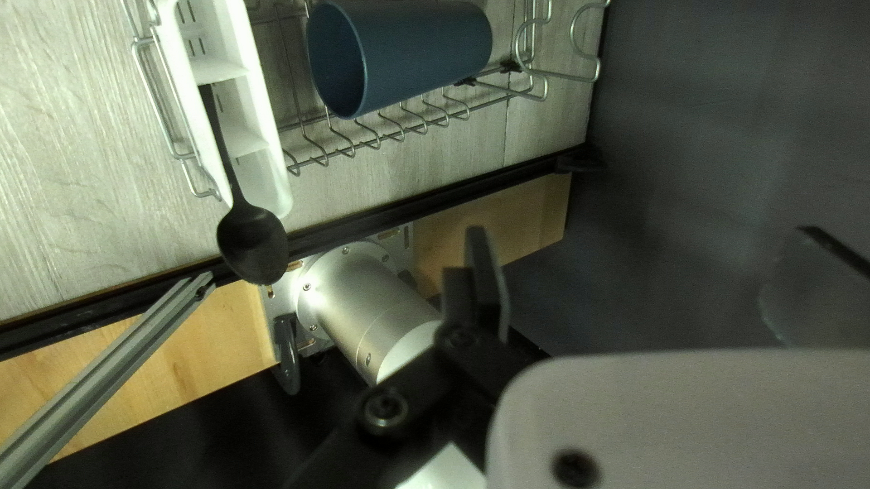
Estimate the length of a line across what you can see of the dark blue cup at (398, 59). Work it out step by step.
True span ≈ 15.8 cm
Opposite edges: (308, 59), (488, 59)
Apparent span = 488 - 308 = 180 px
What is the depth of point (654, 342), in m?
0.739
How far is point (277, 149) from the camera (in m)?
0.344
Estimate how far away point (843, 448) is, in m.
0.069
